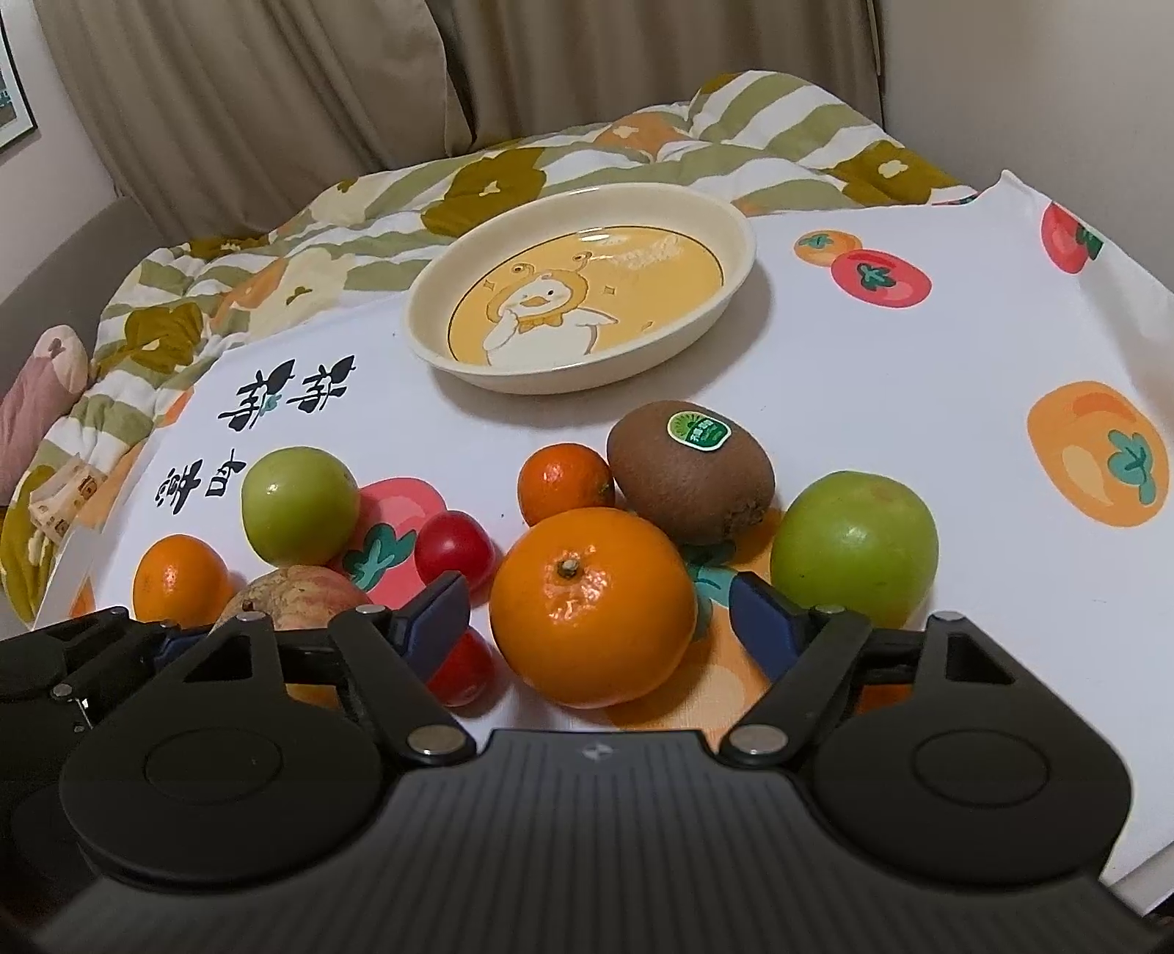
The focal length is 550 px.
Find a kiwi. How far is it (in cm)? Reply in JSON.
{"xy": [690, 478], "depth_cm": 17.1}
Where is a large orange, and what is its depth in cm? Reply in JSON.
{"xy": [593, 606], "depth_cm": 13.8}
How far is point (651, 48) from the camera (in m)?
1.047
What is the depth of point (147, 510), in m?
0.294
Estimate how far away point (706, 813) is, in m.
0.045
